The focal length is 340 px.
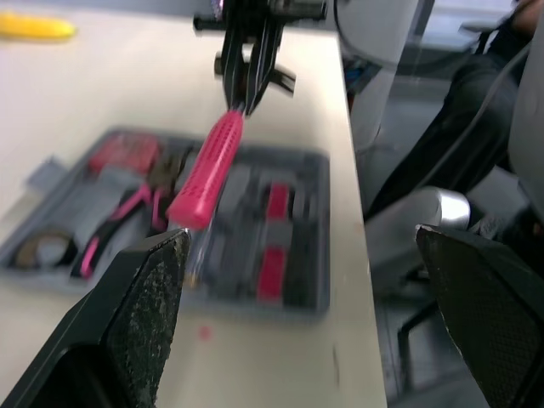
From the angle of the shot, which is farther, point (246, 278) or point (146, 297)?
point (246, 278)

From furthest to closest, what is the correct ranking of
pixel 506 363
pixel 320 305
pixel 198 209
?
pixel 320 305
pixel 198 209
pixel 506 363

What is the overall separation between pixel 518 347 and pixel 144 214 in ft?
0.84

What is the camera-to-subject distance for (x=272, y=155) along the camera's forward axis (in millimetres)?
345

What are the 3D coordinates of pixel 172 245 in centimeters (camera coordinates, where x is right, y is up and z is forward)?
(-2.7, -0.9, 8.8)

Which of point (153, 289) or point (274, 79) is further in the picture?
point (274, 79)

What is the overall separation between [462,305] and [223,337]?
165mm

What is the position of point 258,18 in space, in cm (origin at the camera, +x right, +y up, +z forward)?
(-1.3, 14.5, 25.0)

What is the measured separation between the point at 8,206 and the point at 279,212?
227 millimetres

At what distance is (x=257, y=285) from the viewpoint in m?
0.23

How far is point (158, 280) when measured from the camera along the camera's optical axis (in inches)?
3.02

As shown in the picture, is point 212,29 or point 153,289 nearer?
point 153,289

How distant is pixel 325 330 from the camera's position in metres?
0.22

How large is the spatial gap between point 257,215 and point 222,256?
0.163ft

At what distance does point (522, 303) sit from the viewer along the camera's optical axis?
0.06 meters

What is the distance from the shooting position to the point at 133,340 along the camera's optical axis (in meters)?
0.06

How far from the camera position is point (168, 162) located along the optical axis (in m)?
0.32

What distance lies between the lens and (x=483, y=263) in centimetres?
7.3

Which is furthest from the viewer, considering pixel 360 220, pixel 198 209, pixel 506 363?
pixel 360 220

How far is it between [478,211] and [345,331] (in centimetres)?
32.7

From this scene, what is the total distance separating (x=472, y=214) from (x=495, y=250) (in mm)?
432

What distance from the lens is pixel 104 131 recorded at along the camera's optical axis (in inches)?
14.45

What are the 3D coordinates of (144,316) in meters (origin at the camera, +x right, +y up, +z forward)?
(-0.027, -0.022, 0.068)
